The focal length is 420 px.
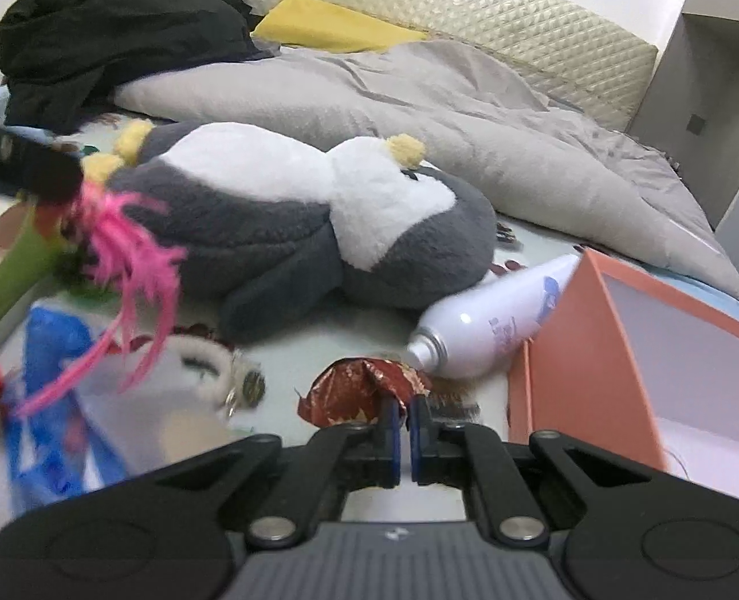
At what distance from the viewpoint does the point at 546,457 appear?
78 mm

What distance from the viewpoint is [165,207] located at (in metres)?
0.234

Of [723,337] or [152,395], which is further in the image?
[723,337]

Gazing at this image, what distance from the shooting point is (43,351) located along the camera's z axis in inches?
6.83

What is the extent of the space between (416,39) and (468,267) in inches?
60.91

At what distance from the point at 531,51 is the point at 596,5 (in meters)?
0.423

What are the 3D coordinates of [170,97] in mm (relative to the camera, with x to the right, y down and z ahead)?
(-288, -287, 509)

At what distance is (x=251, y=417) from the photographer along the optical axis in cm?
24.4

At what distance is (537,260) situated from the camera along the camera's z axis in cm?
49.0

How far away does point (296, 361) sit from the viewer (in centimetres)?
28.7

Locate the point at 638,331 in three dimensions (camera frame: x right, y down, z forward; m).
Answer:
(0.206, 0.024, 0.279)

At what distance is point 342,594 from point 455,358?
24.6 centimetres

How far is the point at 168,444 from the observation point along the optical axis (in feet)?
0.565

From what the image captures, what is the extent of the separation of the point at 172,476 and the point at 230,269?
0.202 meters

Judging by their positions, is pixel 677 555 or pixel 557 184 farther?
pixel 557 184

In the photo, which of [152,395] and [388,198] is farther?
[388,198]

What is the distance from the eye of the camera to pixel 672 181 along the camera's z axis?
95.2 centimetres

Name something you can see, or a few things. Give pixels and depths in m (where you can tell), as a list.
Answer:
- crinkled red foil wrapper [364,391]
- blue plastic bag [50,435]: 0.157 m
- open orange box [679,386]: 0.297 m
- white spray can [490,323]: 0.291 m
